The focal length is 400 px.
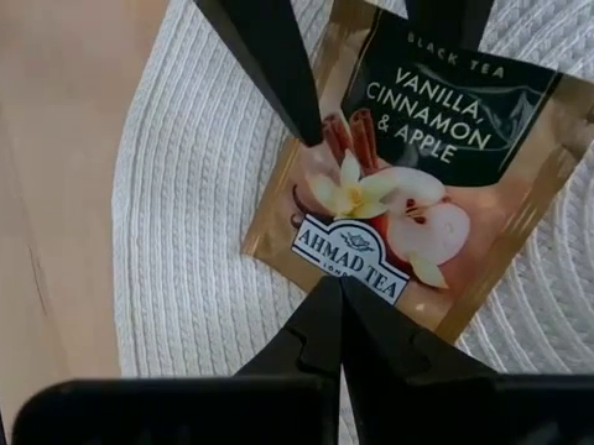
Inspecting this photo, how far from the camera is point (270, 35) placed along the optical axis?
75mm

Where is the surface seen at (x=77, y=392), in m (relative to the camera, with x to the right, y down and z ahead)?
(-0.019, 0.014, 0.034)

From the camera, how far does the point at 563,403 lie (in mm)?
34

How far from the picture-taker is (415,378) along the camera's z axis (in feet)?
0.18

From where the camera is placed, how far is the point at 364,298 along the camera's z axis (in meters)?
0.09

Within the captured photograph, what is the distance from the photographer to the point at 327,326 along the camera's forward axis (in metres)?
0.07

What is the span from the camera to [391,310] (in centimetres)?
8.0

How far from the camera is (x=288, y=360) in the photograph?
0.06 metres

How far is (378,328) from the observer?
0.07 metres

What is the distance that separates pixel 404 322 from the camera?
0.07 meters
